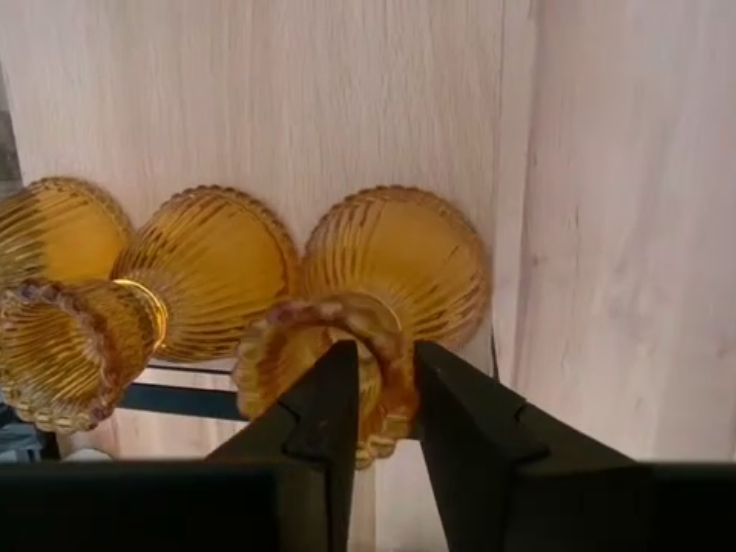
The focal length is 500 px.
Query: Please tell me the depth of the surface at (462, 353) as seen from the camera.
Result: 0.159 m.
Query: Please tell me the depth of the amber candle stick holder at pixel (393, 276) as seen from the camera.
Result: 0.144 m.
Query: Please tell me the depth of the surface at (220, 331) as seen from the camera.
Result: 0.155 m.
Query: Please tell me the depth of the surface at (183, 324) as seen from the camera.
Result: 0.147 m.
Query: Please tell me the depth of the surface at (647, 172) as seen from the camera.
Result: 0.294 m.
Query: Please tell me the depth of the surface at (529, 299) as seen from the camera.
Result: 0.324 m.
